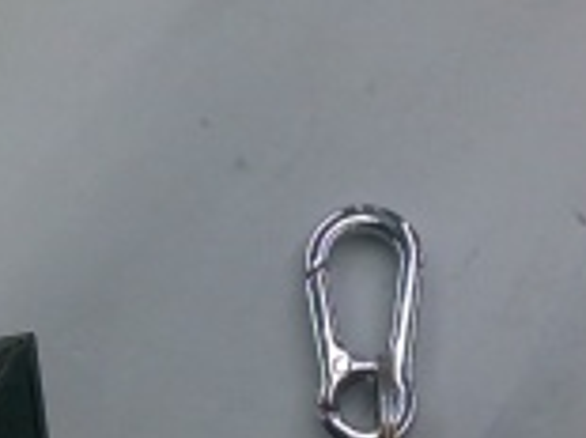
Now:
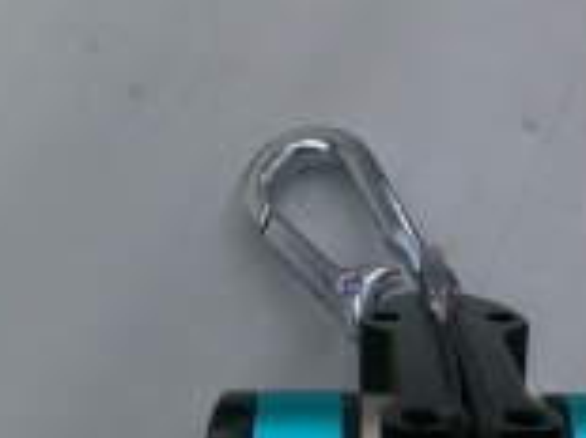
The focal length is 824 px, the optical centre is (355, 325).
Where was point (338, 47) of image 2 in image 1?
[419, 139]
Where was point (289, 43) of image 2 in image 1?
[376, 133]
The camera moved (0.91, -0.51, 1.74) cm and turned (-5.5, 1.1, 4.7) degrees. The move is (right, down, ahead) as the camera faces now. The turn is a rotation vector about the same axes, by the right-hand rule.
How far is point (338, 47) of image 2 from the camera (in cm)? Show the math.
Same point in image 1: (419, 139)
Lens distortion: small
Corrected for the turn = (419, 139) rotated by (5.5, -1.1, -4.7) degrees = (385, 50)
Shift in x = 385 − 338 = 47 px
Pixels from centre = 385 − 355 = 30 px
Depth = (focal length × move right − pixels from centre × move ahead) / shift = (824 × 0.91 − 30 × 1.74) / 47 = (749.84 − 52.2) / 47 = 697.64 / 47 = 14.8 cm
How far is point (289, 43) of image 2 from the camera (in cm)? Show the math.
Same point in image 1: (376, 133)
Lens distortion: small
Corrected for the turn = (376, 133) rotated by (5.5, -1.1, -4.7) degrees = (341, 47)
Shift in x = 341 − 289 = 52 px
Pixels from centre = 341 − 355 = -14 px
Depth = (focal length × move right − pixels from centre × move ahead) / shift = (824 × 0.91 − (-14) × 1.74) / 52 = (749.84 − (-24.36)) / 52 = 774.2 / 52 = 14.9 cm
